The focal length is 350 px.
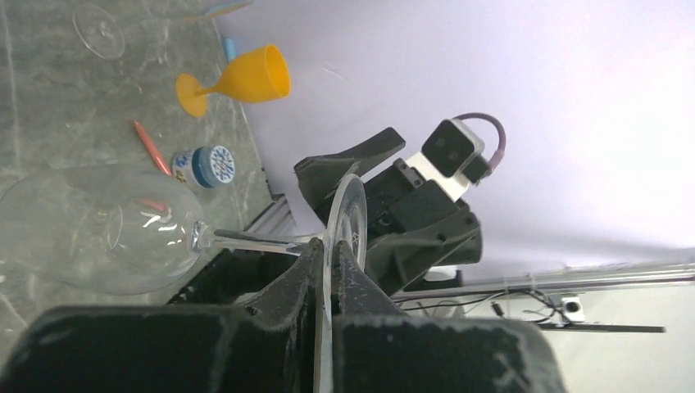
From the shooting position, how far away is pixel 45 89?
37.0 centimetres

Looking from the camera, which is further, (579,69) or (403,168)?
(579,69)

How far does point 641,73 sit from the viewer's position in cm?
62.5

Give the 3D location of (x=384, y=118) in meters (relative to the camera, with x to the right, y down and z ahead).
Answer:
(0.081, -0.170, 0.749)

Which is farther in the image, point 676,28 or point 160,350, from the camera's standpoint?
point 676,28

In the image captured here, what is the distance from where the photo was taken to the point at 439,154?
1.065 ft

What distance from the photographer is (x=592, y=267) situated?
76.8 cm

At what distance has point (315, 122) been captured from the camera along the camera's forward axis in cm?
78.2

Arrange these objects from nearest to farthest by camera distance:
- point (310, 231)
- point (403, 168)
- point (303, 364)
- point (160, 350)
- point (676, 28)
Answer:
point (160, 350) < point (303, 364) < point (403, 168) < point (676, 28) < point (310, 231)

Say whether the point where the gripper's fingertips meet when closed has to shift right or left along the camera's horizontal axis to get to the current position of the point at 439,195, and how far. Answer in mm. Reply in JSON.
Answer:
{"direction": "right", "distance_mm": 86}

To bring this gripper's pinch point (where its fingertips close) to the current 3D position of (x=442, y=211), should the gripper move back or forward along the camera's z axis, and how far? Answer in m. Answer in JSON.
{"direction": "forward", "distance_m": 0.147}

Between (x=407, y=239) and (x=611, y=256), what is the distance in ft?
2.446

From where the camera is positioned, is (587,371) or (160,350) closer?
(160,350)

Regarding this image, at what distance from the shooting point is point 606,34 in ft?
2.019

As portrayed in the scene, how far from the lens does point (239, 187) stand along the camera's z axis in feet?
2.287

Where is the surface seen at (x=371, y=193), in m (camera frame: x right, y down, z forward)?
(0.022, -0.005, 0.315)

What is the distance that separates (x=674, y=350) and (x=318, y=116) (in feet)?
3.258

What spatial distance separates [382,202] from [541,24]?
1.798ft

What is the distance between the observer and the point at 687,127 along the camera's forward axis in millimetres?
641

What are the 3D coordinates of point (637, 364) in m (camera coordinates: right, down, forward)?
(0.717, 0.410, 0.863)

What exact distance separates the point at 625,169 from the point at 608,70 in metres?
0.197

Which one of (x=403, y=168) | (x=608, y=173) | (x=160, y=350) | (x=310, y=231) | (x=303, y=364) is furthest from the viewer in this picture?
(x=310, y=231)

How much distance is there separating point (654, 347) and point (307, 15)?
1.092 meters

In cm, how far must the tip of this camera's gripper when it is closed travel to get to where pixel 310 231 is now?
76.1

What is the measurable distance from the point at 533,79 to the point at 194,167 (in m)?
0.620

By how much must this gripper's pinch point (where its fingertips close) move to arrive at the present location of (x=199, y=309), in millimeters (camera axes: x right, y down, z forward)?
(-8, -7, -115)

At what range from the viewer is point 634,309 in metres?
0.781
